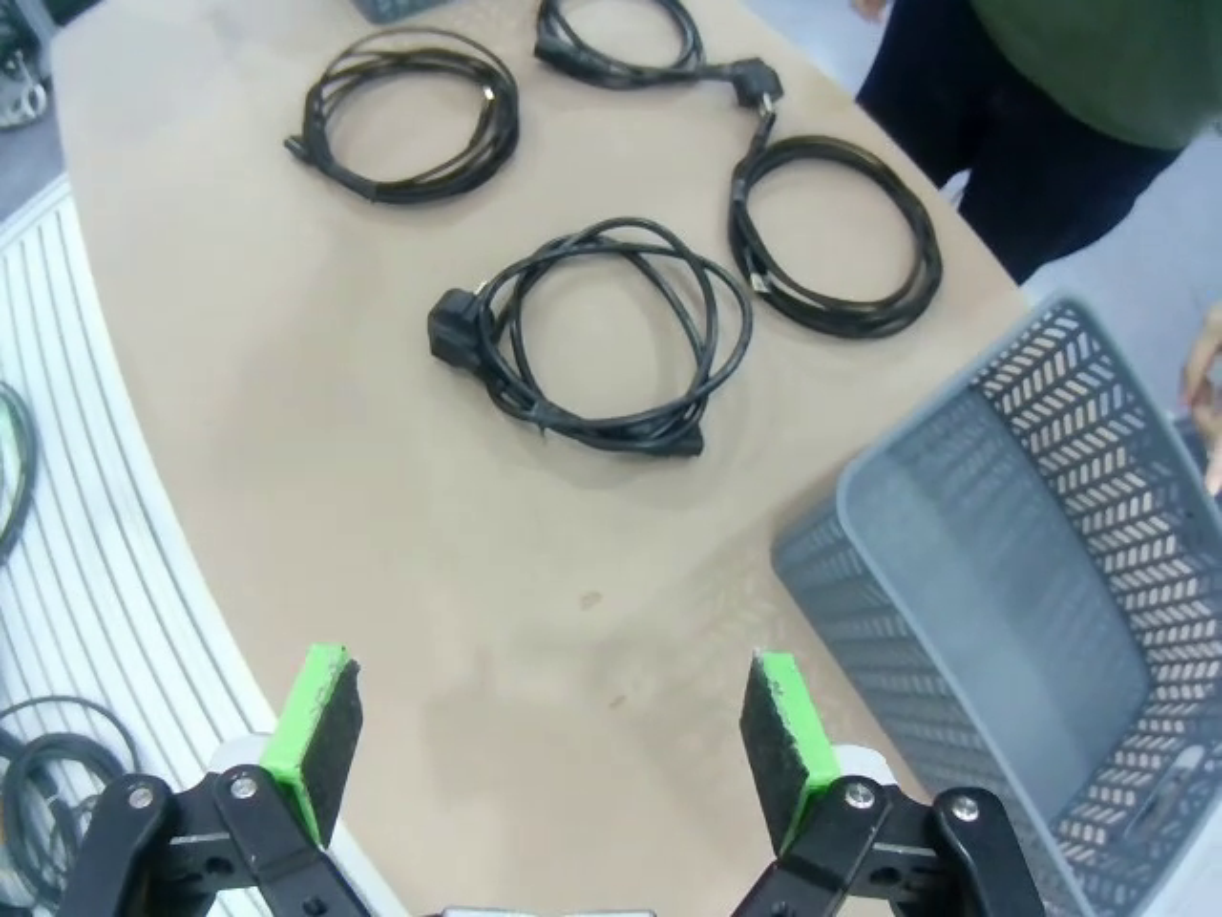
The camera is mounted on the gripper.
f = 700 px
- With the wrist camera held in place, toward which side should the grey basket at <1007, 568> be moved to centre it horizontally in the image?
- left
- In the picture, would the grey basket at <1007, 568> be moved right or left to get to the black plug at <455, 314>?
- left
- Down or up: in the picture, where is the black plug at <455, 314> compared with the grey basket at <1007, 568>?
- up
